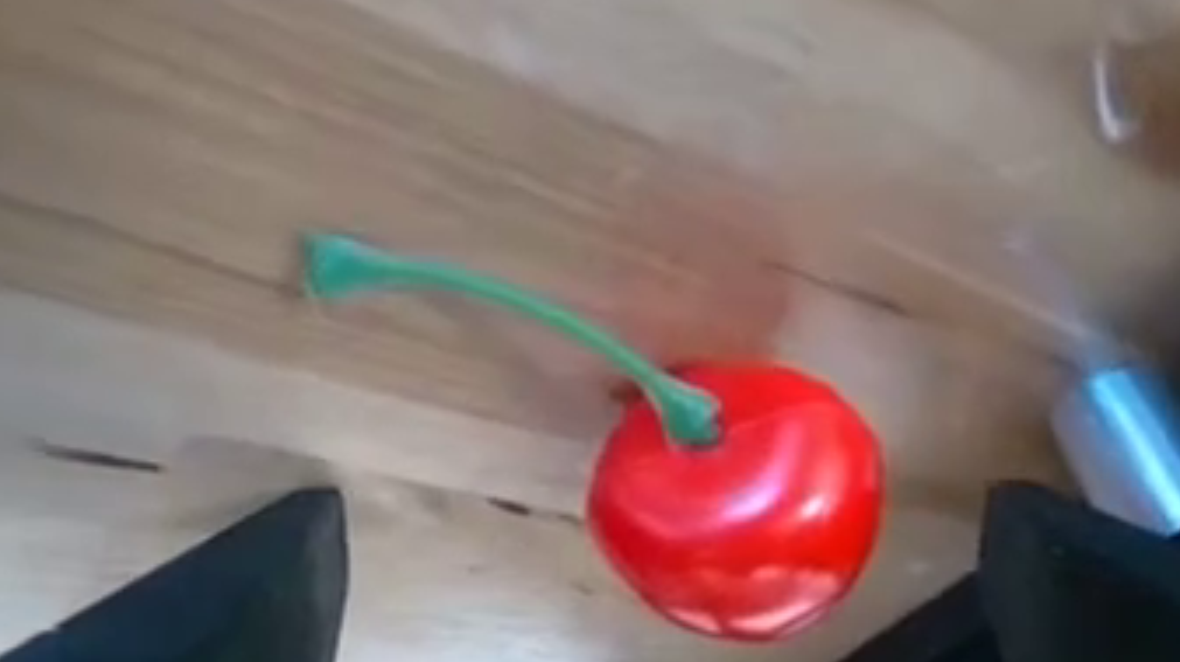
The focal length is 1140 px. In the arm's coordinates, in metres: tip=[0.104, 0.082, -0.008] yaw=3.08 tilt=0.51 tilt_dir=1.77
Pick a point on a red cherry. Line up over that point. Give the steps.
Red cherry: pixel (733, 523)
Going straight down, the gripper lands at: (675, 528)
Offset right in the image: about 0.005 m
Offset up in the image: about 0.007 m
Image right, in the arm's axes = (cos(yaw), sin(yaw)) = (cos(3.08), sin(3.08)) = (-0.998, 0.062)
Image up, in the arm's axes = (-sin(yaw), cos(yaw)) = (-0.062, -0.998)
Move = offset right * image right + offset up * image up = 0.005 * (-0.998, 0.062) + 0.007 * (-0.062, -0.998) = (-0.005, -0.007) m
Goal = tip + move = (0.104, 0.082) + (-0.005, -0.007) = (0.099, 0.075) m
Distance to move = sqrt((-0.005)^2 + (-0.007)^2) = 0.009 m
Lined up to begin with (within 0.02 m)? 0.009 < 0.02, so yes
